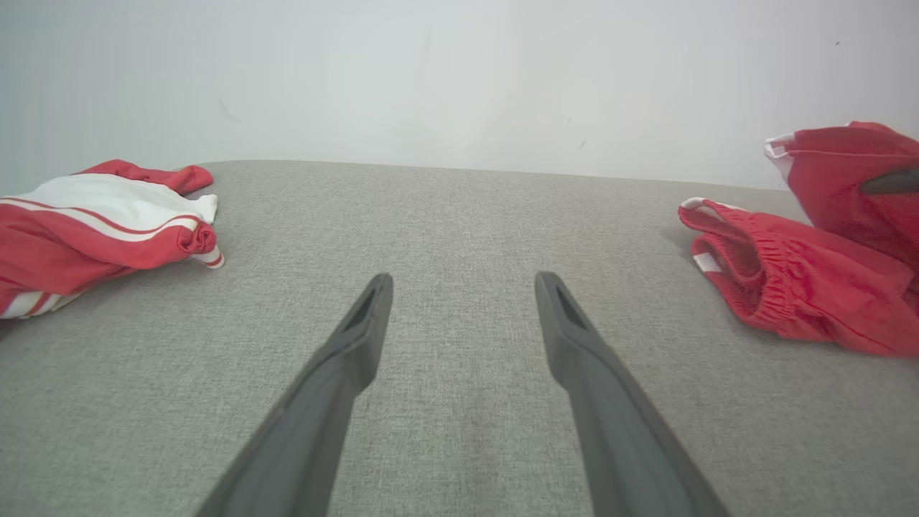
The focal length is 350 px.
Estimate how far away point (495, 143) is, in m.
0.611
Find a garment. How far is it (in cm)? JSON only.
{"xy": [805, 288], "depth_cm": 21.2}
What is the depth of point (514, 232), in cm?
30.7
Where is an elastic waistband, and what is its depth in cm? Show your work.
Position in the image: (747, 269)
Edges: (699, 198), (792, 319)
Apparent size = √((792 − 699)² + (319 − 198)²) = 153 px
True size ≈ 10.9 cm
Depth = focal length × true size / apparent size = 350 × 10.9 / 153 = 24.9 cm
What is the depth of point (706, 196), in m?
0.416
